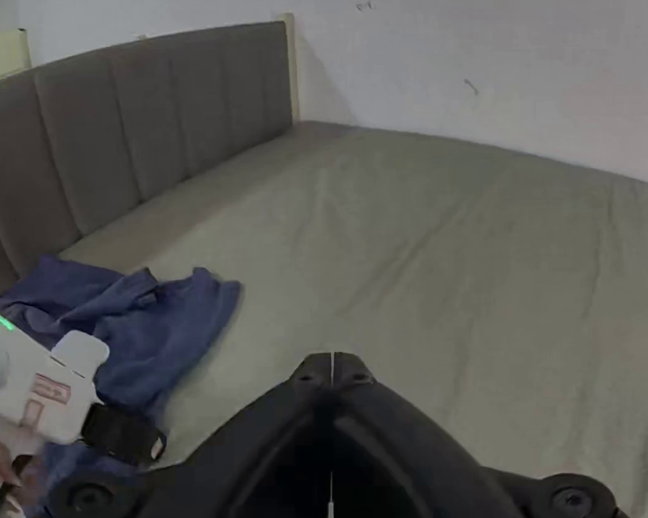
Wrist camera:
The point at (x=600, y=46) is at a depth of 23 inches.
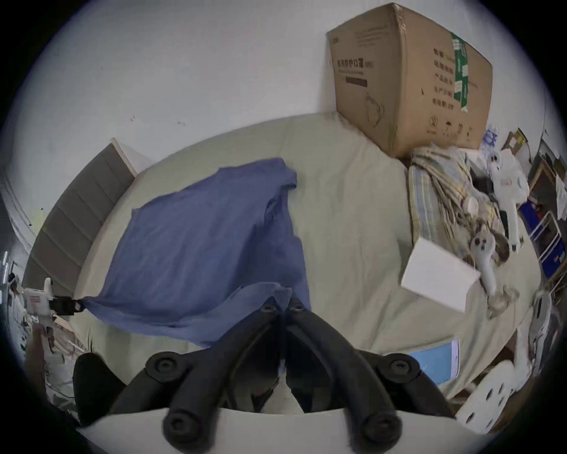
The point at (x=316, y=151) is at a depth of 19 inches.
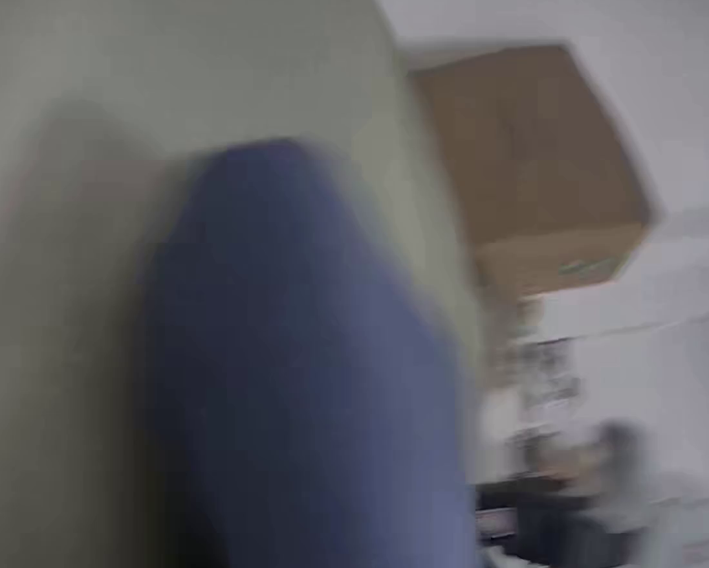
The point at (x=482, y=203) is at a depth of 32 inches.
